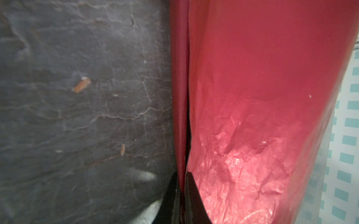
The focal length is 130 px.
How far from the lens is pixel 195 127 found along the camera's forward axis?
0.10 metres

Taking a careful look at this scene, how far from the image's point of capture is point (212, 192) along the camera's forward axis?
4.56 inches

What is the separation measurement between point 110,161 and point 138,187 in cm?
2.6

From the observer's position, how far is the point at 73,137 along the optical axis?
0.206 feet

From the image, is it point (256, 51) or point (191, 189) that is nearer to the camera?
point (191, 189)

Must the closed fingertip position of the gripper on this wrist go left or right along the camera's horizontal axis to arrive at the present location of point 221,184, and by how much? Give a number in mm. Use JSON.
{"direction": "right", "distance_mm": 39}

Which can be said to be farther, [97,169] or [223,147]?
[223,147]

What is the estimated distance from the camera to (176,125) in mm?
94

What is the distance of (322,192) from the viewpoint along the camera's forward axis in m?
0.48

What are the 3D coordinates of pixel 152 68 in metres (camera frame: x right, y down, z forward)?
(-0.019, -0.024, 0.082)

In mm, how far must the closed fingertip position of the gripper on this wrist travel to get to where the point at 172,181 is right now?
16

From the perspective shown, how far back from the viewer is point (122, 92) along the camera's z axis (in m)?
0.07

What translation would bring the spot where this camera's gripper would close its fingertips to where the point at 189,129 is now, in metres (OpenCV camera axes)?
(0.007, -0.035, 0.006)

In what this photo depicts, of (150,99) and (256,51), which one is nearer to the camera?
(150,99)

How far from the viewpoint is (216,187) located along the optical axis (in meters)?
0.12

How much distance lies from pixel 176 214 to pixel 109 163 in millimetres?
46

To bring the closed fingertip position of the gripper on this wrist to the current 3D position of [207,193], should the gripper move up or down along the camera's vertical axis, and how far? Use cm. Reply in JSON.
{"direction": "down", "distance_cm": 2.1}

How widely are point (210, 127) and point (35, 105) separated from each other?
10.5 centimetres

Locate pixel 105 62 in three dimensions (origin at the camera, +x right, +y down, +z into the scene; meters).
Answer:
(-0.042, -0.023, 0.068)

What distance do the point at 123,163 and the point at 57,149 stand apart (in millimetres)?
32

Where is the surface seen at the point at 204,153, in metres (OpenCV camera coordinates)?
(0.020, 0.037, 0.109)

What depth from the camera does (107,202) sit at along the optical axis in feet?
0.24

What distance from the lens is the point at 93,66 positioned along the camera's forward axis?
0.07 m

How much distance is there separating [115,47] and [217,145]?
103mm

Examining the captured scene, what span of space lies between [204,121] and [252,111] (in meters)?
0.05
